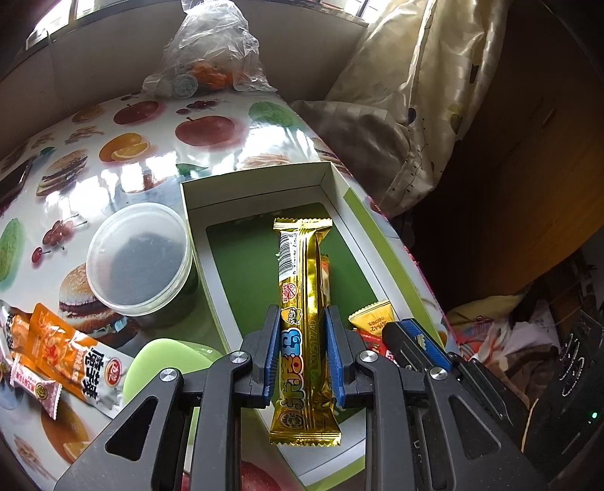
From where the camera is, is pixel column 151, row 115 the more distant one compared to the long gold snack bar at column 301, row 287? Yes.
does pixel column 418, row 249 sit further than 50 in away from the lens No.
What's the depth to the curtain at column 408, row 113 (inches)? About 16.1 in.
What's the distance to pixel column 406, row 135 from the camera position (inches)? About 18.5 in.
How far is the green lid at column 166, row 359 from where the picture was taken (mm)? About 81 mm.
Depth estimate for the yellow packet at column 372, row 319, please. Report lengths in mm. About 170 mm.
